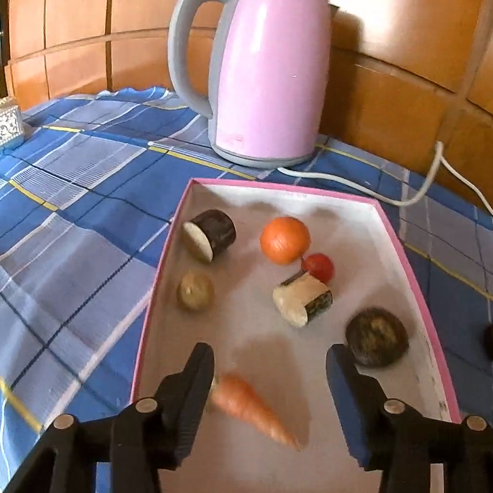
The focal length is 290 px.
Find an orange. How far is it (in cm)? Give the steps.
Position in the image: (285, 237)
Opposite edges: (267, 257), (302, 222)
Size in the image = sqrt((302 - 267)^2 + (257 - 222)^2) = 49 px
Real size ≈ 3.8 cm
Distance from the camera = focal length * real size / size in the image = 290 * 3.8 / 49 = 22.5 cm
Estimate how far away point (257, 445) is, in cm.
14.6
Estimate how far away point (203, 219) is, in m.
0.212
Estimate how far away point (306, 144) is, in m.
0.343
